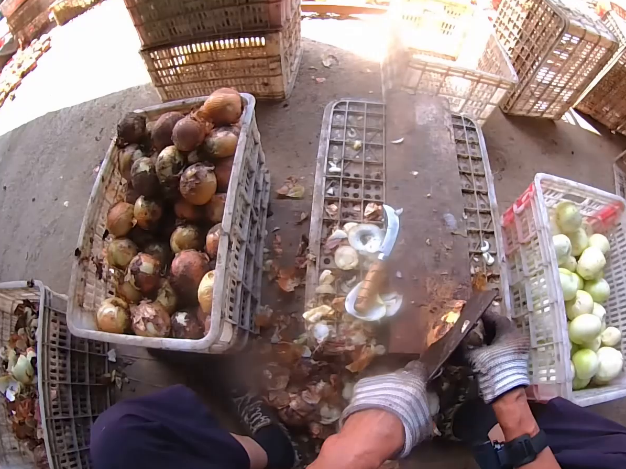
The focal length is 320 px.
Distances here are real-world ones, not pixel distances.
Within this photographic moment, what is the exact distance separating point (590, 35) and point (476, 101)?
0.486m

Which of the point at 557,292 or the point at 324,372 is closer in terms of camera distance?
the point at 557,292

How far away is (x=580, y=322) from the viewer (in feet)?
1.672

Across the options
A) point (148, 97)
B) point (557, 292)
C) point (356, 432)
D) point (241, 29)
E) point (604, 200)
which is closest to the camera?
point (356, 432)

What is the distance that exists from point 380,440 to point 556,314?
0.445 m

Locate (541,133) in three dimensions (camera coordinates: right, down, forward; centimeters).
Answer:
(85.8, -42.5, 98.3)

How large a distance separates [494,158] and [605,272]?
51.9 cm

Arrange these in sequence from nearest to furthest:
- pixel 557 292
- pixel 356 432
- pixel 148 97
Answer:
pixel 356 432 → pixel 557 292 → pixel 148 97

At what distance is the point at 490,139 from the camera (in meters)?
0.956

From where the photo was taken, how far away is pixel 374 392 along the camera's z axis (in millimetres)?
297

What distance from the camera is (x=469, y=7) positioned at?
900 mm

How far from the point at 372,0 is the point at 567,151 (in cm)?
113.6

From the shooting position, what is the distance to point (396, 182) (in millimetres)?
542

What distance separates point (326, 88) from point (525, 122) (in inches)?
30.04

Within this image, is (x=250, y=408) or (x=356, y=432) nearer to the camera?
(x=356, y=432)

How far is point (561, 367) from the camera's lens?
42.0 cm

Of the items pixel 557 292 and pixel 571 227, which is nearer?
pixel 557 292

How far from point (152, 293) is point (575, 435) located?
2.588ft

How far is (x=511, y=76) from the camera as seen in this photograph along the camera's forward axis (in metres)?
0.717

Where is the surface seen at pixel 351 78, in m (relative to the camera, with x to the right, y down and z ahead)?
(0.115, -0.573, 1.078)

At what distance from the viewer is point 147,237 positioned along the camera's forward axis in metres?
0.668

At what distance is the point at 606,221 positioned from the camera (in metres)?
0.620

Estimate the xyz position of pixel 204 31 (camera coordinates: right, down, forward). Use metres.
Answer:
(-0.350, -0.590, 0.772)
